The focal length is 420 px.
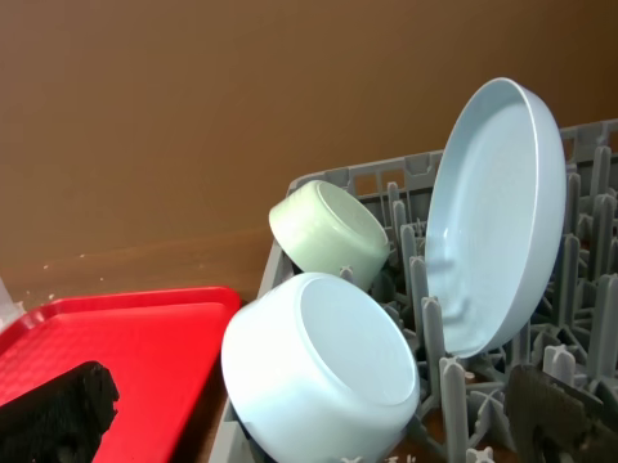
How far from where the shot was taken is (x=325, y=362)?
0.195 m

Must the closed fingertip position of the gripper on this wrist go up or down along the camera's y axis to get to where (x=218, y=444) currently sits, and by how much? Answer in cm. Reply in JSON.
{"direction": "down", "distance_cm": 6.1}

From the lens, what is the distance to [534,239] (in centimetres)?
19.5

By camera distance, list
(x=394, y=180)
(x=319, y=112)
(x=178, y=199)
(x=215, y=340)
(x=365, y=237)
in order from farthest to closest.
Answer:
(x=178, y=199), (x=319, y=112), (x=394, y=180), (x=215, y=340), (x=365, y=237)

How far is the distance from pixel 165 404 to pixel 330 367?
21.9cm

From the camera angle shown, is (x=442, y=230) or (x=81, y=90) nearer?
(x=442, y=230)

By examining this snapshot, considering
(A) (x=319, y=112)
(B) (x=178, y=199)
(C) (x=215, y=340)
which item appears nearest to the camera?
(C) (x=215, y=340)

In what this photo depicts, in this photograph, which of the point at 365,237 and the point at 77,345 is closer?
the point at 365,237

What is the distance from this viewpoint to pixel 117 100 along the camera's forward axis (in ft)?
1.902

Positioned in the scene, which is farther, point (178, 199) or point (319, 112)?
point (178, 199)

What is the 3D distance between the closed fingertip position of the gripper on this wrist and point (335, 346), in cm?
11.6

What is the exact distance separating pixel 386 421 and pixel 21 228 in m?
0.711

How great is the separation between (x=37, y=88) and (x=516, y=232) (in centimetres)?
63.7

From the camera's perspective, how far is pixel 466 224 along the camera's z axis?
345mm

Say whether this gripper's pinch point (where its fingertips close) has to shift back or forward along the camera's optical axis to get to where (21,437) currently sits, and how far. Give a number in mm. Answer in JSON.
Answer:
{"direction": "back", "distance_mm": 29}

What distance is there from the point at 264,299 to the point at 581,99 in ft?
1.725

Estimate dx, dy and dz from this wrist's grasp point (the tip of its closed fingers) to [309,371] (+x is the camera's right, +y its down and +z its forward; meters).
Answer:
(0.001, 0.029, 0.096)

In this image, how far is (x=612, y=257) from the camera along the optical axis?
14.26 inches

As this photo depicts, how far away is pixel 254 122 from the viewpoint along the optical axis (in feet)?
1.898

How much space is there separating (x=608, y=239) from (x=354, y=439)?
298mm

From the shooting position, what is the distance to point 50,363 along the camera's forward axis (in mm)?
435

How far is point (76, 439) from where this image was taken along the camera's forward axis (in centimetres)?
8.2

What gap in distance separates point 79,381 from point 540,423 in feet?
0.300

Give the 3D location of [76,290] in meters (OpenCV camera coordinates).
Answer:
(-0.325, 0.082, 0.579)

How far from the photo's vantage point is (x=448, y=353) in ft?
0.951

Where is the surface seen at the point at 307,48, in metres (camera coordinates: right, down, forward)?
(-0.003, -0.235, 0.532)

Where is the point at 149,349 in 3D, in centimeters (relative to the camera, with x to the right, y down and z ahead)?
(-16.1, 12.0, 42.2)
